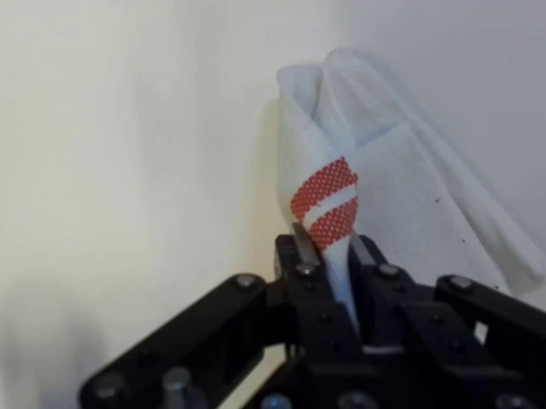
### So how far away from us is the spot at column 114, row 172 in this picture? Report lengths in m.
0.234 m

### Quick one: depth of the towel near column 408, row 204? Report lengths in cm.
20.2 cm

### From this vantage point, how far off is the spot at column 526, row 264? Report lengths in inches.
7.9 in

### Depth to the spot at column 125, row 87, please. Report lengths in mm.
222 mm

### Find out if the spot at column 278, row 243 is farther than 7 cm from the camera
yes

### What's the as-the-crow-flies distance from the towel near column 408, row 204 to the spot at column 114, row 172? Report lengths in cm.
15.9 cm

